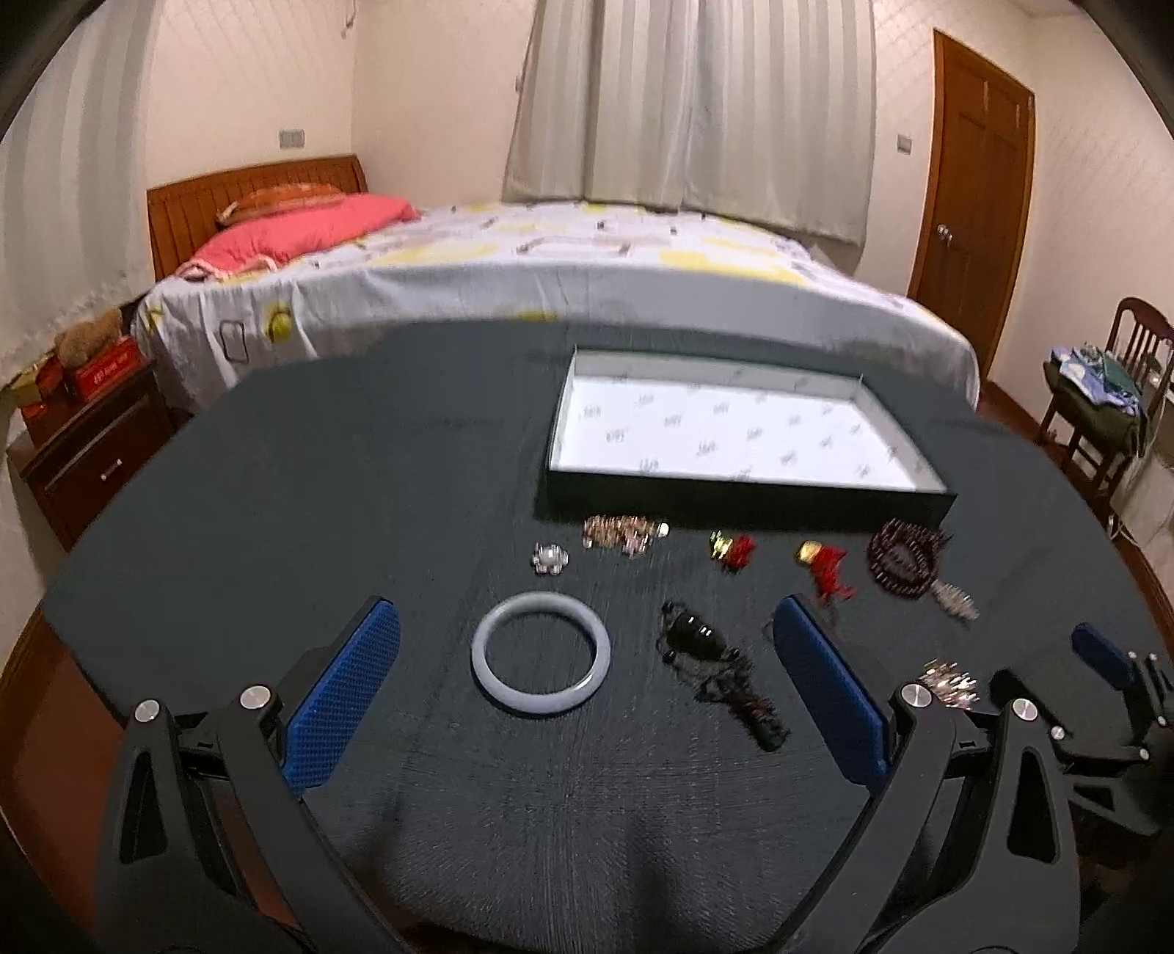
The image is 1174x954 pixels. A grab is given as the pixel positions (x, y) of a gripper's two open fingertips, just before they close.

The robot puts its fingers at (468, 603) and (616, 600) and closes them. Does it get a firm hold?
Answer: No

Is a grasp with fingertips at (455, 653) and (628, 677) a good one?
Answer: Yes

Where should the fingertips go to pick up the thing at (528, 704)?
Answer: [[453, 658], [629, 644]]

